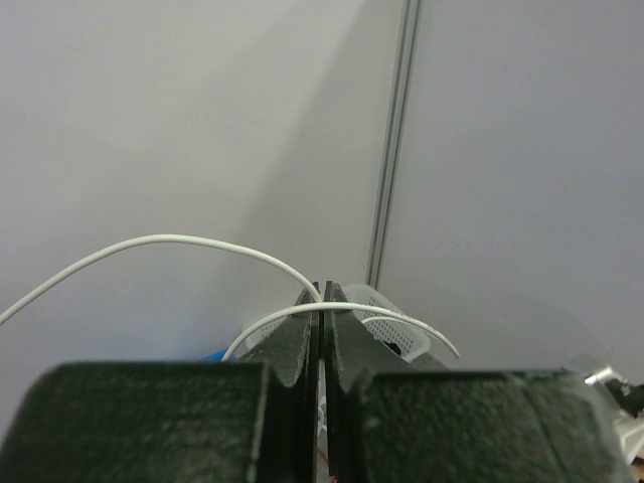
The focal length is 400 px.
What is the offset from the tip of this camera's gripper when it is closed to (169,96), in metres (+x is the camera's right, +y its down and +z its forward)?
(-0.235, -0.238, 0.435)

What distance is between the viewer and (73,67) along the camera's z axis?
0.497m

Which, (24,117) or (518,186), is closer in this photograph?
(24,117)

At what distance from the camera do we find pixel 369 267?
1.084m

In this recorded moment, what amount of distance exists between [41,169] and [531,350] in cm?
89.7

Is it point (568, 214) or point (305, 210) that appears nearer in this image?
point (568, 214)

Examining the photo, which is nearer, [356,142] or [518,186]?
[518,186]

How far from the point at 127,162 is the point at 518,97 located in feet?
2.151

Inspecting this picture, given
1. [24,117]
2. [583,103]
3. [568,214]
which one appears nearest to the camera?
[24,117]

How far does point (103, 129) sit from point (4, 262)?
227 mm

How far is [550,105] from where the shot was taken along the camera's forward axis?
647mm

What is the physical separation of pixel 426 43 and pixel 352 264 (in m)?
0.535

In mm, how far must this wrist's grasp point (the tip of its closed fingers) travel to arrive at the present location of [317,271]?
809

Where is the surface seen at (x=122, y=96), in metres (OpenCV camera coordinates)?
(-0.287, -0.206, 0.546)

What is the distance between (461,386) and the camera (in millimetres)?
32

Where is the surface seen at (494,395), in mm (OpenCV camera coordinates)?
(13, 12, 32)

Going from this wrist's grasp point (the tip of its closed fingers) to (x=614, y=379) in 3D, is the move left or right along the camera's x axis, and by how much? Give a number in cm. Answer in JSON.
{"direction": "right", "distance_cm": 20.8}

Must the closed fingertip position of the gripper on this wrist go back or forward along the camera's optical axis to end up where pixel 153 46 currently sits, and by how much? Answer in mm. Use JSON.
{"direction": "forward", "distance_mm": 393}

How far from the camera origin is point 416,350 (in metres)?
0.824

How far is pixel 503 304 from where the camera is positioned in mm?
815

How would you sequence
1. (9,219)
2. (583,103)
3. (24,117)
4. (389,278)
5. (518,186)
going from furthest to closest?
(389,278) > (518,186) > (583,103) > (9,219) > (24,117)

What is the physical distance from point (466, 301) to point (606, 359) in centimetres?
27.8

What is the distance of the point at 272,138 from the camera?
2.373 ft

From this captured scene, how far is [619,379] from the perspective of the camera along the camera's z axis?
0.286 m

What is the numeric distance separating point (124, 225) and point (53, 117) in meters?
0.181

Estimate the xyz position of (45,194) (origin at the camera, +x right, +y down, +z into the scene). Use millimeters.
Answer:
(-387, -66, 535)

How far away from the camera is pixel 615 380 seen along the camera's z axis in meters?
0.279
